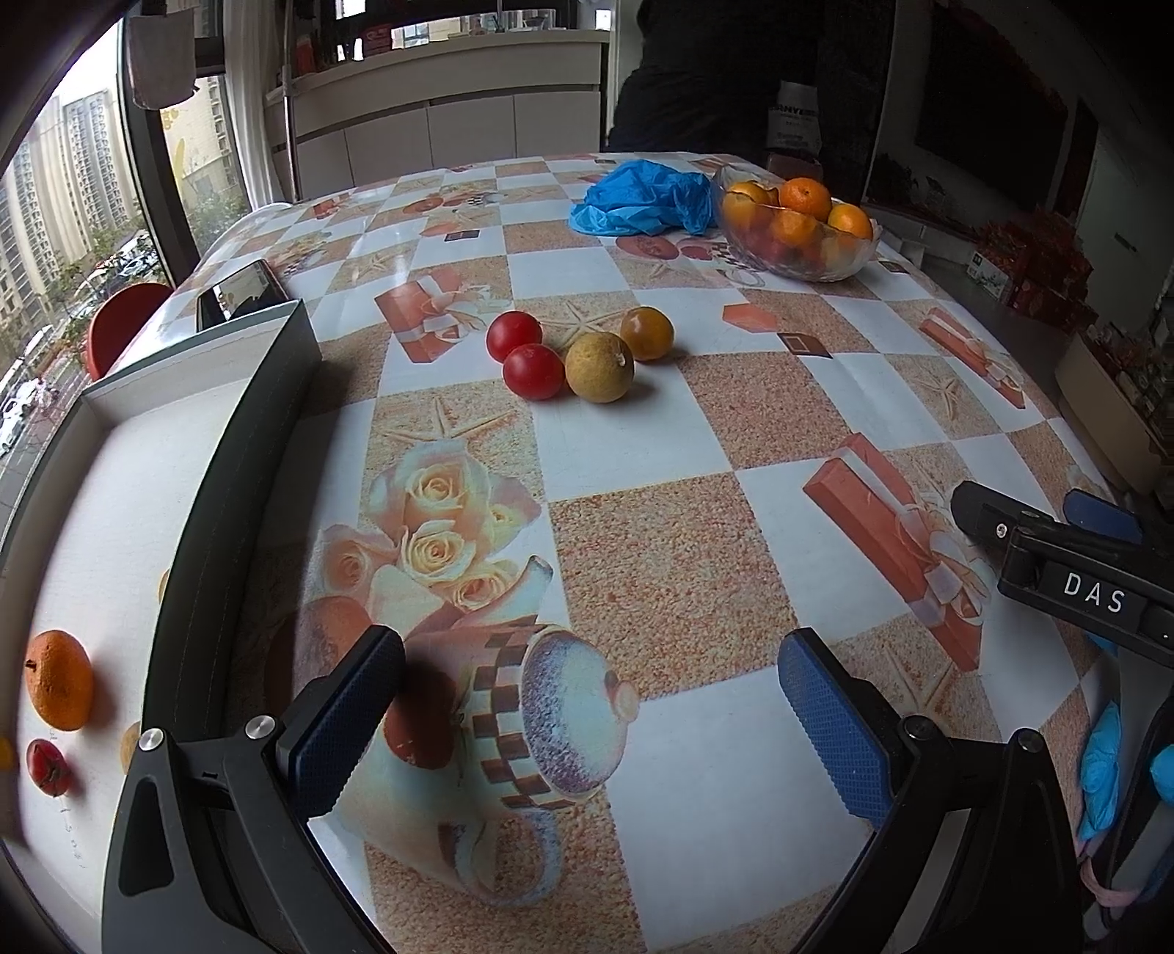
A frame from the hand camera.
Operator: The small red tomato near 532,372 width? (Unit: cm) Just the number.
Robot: 2.3
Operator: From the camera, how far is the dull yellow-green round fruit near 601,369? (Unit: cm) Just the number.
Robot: 15.3
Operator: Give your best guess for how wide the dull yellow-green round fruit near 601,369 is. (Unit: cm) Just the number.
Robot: 2.5
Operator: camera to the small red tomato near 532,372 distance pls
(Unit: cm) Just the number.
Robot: 15.9
